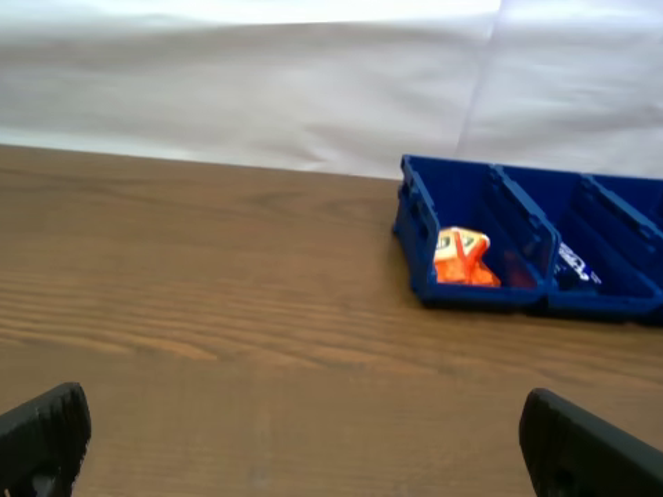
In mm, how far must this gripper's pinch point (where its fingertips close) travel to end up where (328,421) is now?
202

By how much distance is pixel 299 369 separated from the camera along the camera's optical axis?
0.317 m

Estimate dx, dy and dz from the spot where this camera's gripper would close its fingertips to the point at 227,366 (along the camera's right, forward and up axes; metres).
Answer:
(-0.066, 0.214, -0.047)

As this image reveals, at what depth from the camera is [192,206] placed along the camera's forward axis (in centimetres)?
49.4

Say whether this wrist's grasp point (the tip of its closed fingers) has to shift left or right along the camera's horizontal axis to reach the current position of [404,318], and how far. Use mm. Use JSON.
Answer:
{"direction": "right", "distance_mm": 67}

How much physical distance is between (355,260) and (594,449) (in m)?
0.373

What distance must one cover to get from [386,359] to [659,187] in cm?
37.9

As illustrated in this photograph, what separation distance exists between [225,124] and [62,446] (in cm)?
53.2

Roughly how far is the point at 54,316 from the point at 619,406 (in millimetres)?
419

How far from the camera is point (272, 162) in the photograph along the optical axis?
0.605 meters

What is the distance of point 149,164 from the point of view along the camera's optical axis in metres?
0.573

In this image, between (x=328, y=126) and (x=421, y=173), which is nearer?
(x=421, y=173)

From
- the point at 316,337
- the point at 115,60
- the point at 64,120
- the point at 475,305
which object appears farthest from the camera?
the point at 64,120

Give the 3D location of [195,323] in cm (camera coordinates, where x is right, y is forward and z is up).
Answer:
(-10.6, 34.0, -5.8)

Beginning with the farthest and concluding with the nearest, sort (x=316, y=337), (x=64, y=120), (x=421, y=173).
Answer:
(x=64, y=120)
(x=421, y=173)
(x=316, y=337)

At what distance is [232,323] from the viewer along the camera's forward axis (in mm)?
346

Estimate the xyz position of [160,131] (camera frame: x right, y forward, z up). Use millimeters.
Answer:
(-226, 576, 155)

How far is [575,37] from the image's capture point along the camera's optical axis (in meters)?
0.534

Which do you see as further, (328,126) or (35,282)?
(328,126)

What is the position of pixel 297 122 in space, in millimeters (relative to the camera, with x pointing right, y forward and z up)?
(-44, 575, 163)

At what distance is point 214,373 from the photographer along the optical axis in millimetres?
302

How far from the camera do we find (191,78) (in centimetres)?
54.0

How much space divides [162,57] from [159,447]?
17.91 inches

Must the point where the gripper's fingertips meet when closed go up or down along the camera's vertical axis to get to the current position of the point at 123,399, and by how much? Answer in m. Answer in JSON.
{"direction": "down", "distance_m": 0.060}

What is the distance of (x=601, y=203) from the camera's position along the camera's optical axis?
0.454 m

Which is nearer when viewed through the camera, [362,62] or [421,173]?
[421,173]

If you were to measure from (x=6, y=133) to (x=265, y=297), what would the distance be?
47.2 cm
